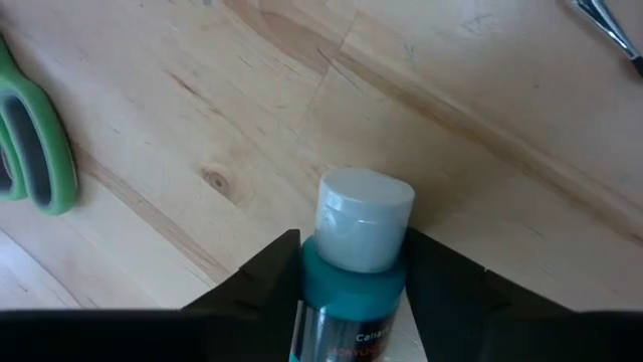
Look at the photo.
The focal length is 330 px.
Input: In a NumPy image array indexed as img[row, col] with row 0 at the top, is the row index of the green handle @ column 35, row 151 larger than that of the teal paint bottle @ column 354, row 272?
a) no
b) yes
Output: a
Input: If the camera's near clipping plane were pushed steadily outward, which of the teal paint bottle @ column 354, row 272 or the green handle @ column 35, row 151 would get clipped first?
a) the green handle
b) the teal paint bottle
Output: b
Input: Someone behind the camera has a finger on the teal paint bottle @ column 354, row 272. Should I tell them to slide it right or left to reach the green handle @ column 35, row 151?
a) right
b) left
Output: b
Input: If the gripper visits the green handle @ column 35, row 151 and then comes home, is the homeward part of the trip rightward as seen from the wrist camera?
a) yes
b) no
Output: a
Input: Suppose a cable pulls the green handle @ column 35, row 151 and the teal paint bottle @ column 354, row 272 toward the lens at the same speed. Does the green handle @ column 35, row 151 arrive first?
a) yes
b) no
Output: b
